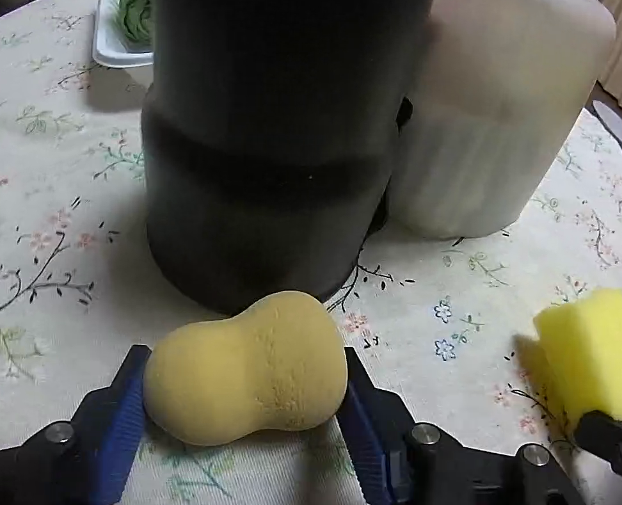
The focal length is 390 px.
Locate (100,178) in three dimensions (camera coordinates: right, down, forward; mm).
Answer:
(-92, -34, 155)

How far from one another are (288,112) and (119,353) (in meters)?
0.093

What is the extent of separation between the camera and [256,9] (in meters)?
0.061

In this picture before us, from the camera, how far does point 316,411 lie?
3.81 inches

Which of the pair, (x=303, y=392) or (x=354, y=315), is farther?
(x=354, y=315)

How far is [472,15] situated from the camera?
0.315 feet

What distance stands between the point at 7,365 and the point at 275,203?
0.106m

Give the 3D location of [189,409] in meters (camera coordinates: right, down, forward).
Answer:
(-0.029, 0.039, 0.088)

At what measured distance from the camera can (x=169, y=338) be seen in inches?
3.83

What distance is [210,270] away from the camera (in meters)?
0.119

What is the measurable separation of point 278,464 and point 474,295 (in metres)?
0.108

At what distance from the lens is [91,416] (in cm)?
7.5

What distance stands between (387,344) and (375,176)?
6.5 centimetres

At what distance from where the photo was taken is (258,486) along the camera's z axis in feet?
0.339

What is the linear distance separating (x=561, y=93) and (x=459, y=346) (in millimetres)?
106

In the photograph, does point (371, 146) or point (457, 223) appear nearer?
point (371, 146)

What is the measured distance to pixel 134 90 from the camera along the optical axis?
0.196 metres

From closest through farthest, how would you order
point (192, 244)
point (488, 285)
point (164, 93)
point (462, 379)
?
point (164, 93)
point (192, 244)
point (462, 379)
point (488, 285)

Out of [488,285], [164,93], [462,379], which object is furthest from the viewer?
[488,285]

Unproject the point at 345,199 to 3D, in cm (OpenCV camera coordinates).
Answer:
(0.9, -1.4, 10.5)

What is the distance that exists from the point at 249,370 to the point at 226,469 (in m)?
0.039

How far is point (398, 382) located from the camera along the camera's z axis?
0.133 metres

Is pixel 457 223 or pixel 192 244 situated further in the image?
pixel 457 223
